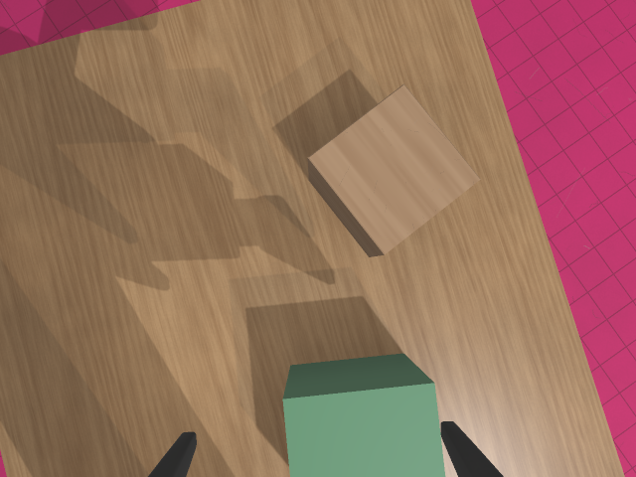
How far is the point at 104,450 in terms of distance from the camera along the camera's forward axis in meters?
0.198

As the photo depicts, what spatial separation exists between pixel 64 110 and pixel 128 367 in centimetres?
12.1

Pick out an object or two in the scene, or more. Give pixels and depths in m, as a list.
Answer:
- block (362,419): 0.149 m

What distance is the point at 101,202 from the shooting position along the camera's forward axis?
0.670 ft

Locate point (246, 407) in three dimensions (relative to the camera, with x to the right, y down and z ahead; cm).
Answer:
(-3.2, 7.5, 19.9)

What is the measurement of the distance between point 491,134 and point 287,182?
97 mm

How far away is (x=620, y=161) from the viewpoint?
20.9 centimetres

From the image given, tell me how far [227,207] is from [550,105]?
15.8 cm

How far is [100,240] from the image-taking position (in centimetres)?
20.3

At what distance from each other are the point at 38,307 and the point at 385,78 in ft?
0.622

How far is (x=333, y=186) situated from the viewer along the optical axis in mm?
161

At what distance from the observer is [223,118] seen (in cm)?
20.7

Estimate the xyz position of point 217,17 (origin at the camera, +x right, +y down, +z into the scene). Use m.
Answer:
(-0.047, -0.104, 0.210)

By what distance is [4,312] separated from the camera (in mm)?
201

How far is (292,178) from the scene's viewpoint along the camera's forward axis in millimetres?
206
